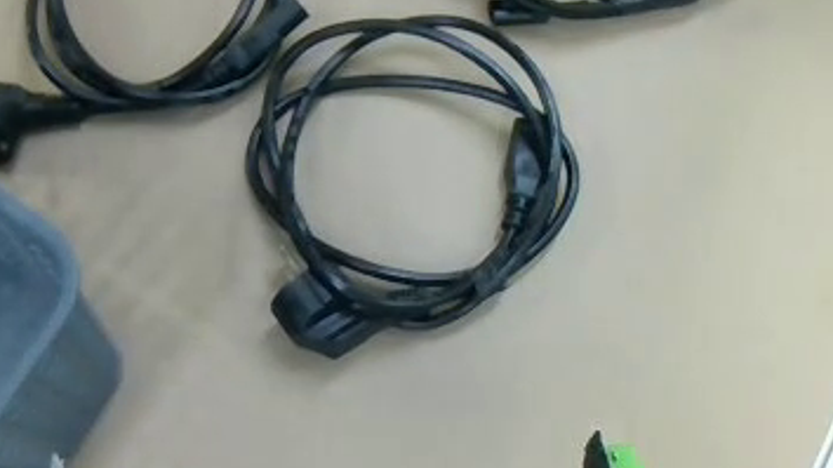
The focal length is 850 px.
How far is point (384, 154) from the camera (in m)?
0.425
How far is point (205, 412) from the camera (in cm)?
38.2
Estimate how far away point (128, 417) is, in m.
0.379
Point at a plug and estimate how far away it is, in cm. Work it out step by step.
Location: (318, 321)
Edges: (281, 291), (357, 347)
Size in the image = sqrt((357 - 281)**2 + (347 - 291)**2) = 94 px
True size ~ 4.2 cm
Distance = focal length * true size / size in the image = 850 * 4.2 / 94 = 38.0 cm
